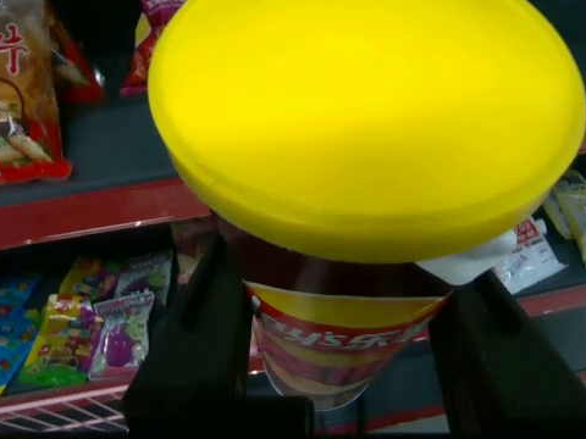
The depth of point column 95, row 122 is 0.456 meters.
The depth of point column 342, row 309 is 0.071 meters.
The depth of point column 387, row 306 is 0.070 meters.
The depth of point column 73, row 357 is 0.695 meters.
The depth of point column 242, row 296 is 0.084 meters.
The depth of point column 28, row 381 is 0.687 meters.
